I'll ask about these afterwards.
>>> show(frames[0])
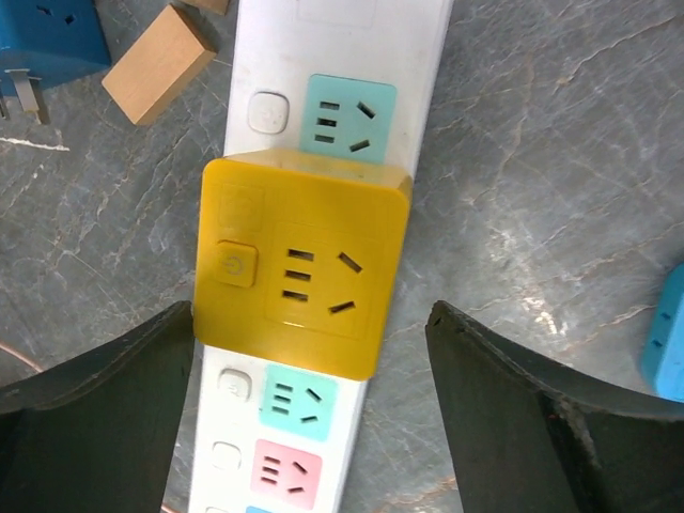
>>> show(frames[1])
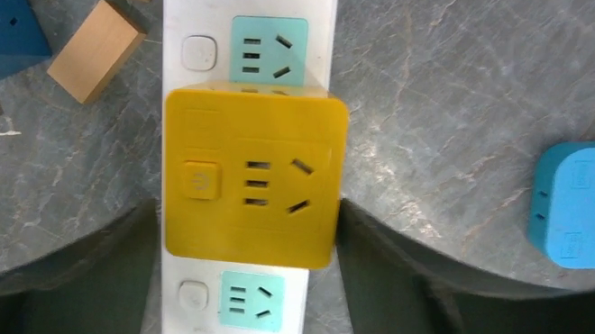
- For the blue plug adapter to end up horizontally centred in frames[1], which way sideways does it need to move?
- Left.
